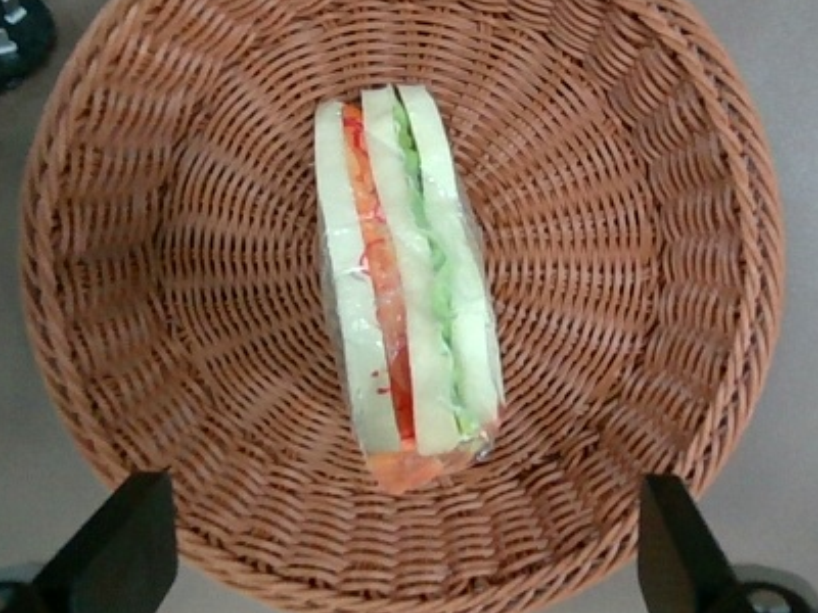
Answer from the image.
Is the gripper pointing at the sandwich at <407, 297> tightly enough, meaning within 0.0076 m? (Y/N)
N
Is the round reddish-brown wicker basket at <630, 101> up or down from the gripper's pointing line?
Go up.
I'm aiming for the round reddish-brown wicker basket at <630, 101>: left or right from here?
My answer: right.
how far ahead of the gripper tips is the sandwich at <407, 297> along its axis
The sandwich at <407, 297>: 0.092 m.
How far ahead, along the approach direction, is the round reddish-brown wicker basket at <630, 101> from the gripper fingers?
Roughly 0.171 m ahead of the tips.
